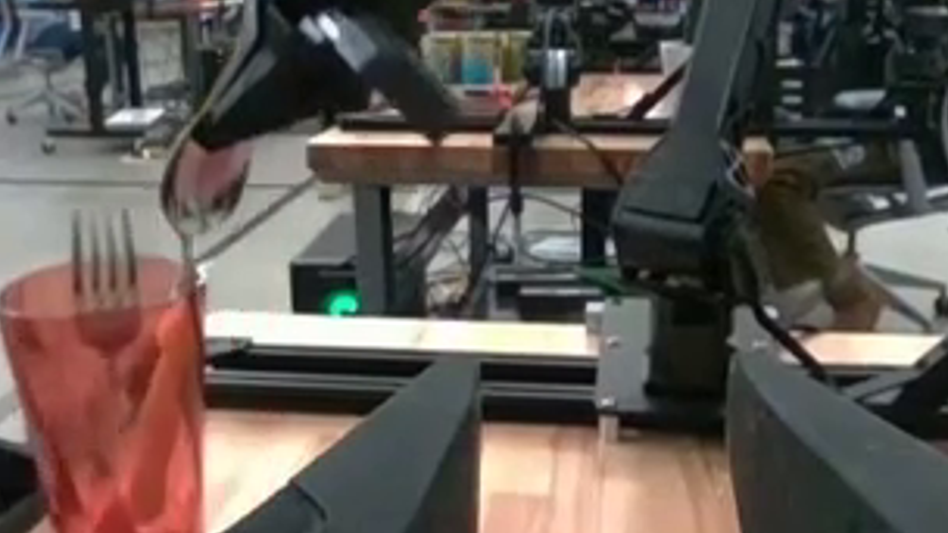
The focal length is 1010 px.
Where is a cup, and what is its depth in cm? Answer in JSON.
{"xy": [104, 360], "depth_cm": 43.0}
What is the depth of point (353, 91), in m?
0.455
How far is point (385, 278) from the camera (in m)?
1.756
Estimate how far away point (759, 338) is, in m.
0.693
